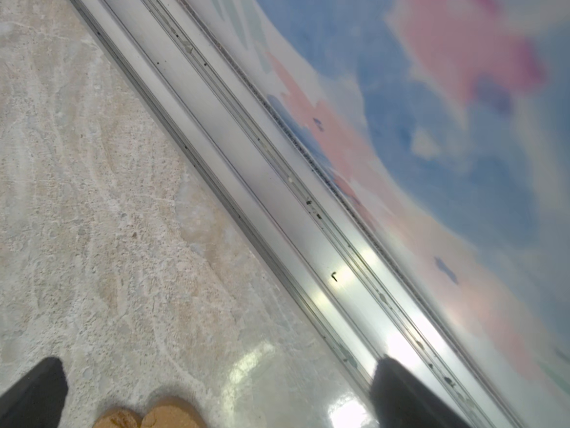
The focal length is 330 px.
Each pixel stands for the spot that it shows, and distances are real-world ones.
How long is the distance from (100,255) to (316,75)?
6.01 inches

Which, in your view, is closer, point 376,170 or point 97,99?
point 376,170

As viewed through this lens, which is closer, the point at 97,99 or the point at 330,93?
the point at 330,93

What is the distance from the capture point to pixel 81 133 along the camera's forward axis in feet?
0.550

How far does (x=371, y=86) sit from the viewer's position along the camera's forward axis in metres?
0.074

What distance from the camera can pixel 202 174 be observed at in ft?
0.574

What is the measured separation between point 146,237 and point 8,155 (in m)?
0.097

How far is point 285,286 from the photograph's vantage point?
0.604ft

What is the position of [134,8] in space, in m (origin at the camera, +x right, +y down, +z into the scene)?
(-0.102, -0.132, 0.200)

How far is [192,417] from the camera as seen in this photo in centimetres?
18.3

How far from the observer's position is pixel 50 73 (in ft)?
0.534

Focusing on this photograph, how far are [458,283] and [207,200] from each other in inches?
4.54

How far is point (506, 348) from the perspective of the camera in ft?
0.437

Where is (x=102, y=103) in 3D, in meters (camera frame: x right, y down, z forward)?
(-0.103, -0.058, 0.167)

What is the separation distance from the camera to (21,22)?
0.520 ft

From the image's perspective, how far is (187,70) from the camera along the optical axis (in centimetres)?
20.7

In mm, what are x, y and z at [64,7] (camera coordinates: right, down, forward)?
(-125, -111, 159)

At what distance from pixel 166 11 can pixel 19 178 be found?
0.463ft

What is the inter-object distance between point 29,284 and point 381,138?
0.205 metres

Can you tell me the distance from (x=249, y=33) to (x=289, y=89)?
0.026 meters

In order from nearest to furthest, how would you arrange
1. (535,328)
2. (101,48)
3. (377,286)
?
(535,328) → (101,48) → (377,286)

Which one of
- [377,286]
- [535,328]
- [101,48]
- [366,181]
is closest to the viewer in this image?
[535,328]

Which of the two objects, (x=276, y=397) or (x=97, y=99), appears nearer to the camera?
(x=97, y=99)
